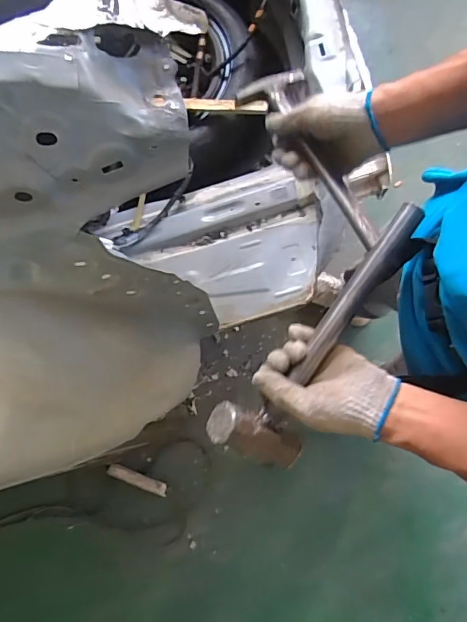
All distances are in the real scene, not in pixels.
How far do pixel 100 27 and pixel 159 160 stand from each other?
120 mm

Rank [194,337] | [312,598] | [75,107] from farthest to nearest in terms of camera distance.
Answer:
[312,598]
[194,337]
[75,107]

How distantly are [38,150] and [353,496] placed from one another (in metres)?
1.246

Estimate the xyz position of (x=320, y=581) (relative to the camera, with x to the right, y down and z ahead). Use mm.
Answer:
(247, 768, 1279)

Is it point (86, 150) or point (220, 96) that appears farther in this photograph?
point (220, 96)

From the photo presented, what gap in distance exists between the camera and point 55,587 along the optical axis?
4.213 feet

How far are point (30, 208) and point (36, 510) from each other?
1.152m

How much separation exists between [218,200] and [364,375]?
655 mm

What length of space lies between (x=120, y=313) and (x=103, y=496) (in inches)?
34.38

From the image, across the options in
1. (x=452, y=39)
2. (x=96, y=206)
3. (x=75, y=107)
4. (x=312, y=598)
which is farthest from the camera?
(x=452, y=39)

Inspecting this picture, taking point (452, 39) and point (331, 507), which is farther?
point (452, 39)

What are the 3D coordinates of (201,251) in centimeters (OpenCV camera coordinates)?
(-6.9, -12.8, 97.9)

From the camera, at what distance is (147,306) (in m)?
0.683

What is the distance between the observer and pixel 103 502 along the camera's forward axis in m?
1.318

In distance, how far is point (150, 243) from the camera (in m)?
0.974

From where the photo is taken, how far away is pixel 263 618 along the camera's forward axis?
4.176 ft

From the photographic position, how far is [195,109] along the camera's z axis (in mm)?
1020

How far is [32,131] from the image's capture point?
397 mm

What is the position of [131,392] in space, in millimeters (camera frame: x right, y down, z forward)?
(-161, 128, 709)

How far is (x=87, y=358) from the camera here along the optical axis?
0.644 metres

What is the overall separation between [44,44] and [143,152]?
117 mm

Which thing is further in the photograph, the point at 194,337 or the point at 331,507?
the point at 331,507

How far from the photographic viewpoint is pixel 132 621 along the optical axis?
127.3 centimetres
